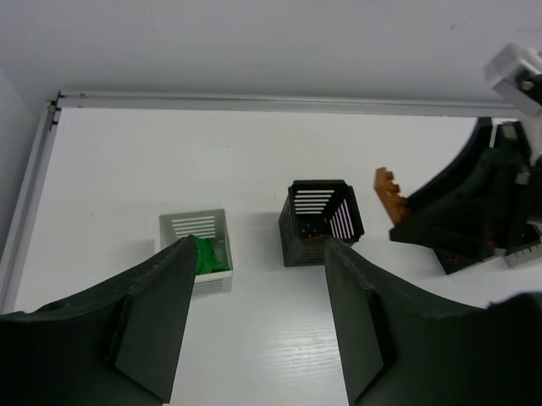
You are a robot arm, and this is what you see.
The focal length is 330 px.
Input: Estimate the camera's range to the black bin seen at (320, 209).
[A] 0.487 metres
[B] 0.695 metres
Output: A
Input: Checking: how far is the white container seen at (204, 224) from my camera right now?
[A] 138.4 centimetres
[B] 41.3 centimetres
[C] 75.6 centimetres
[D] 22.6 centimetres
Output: B
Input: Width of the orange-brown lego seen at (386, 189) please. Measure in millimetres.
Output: 21 millimetres
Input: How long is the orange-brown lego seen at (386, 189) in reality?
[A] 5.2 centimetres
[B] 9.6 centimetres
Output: A
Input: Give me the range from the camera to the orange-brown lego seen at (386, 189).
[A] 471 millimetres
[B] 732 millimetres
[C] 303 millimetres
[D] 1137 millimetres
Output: C
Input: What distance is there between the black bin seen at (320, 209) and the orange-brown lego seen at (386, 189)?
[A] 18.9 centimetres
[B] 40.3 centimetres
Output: A
